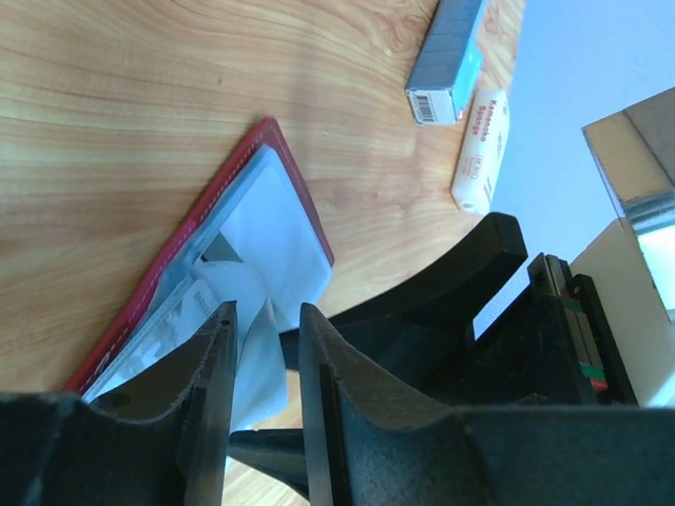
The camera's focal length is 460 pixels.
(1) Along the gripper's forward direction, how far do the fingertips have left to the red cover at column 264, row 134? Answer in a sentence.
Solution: Moving straight along its axis, the tool tip reaches the level of the red cover at column 264, row 134 after 8.2 cm.
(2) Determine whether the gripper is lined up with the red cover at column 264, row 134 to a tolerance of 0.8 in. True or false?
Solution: True
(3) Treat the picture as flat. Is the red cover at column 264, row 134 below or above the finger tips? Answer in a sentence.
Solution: In the picture, the red cover at column 264, row 134 is above the finger tips.
